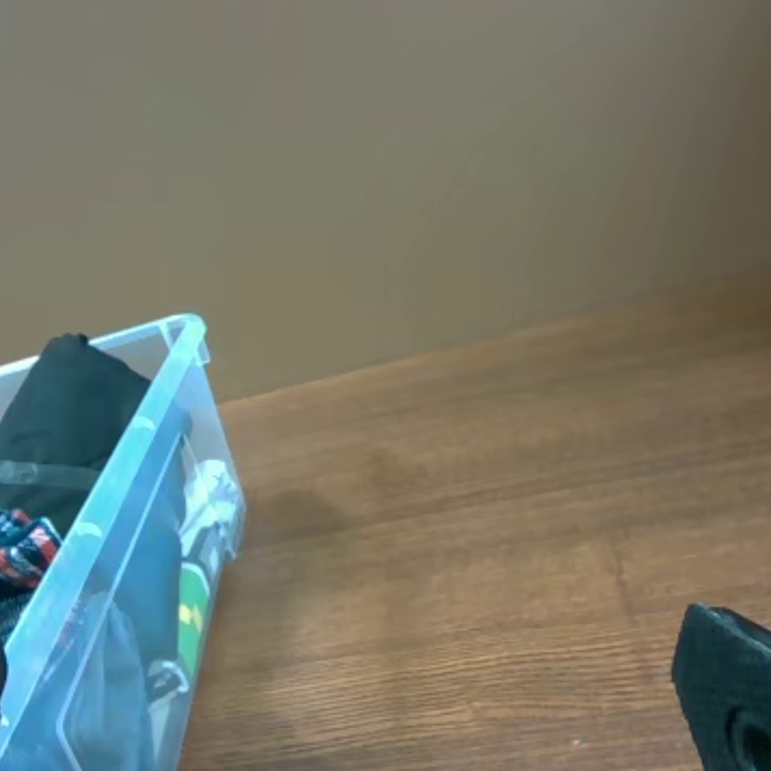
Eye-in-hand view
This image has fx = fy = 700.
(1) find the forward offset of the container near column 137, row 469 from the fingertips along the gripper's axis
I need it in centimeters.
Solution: 18.4 cm
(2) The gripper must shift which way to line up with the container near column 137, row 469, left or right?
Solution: left
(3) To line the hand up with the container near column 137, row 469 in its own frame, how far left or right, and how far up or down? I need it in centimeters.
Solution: left 9.5 cm, down 8.8 cm
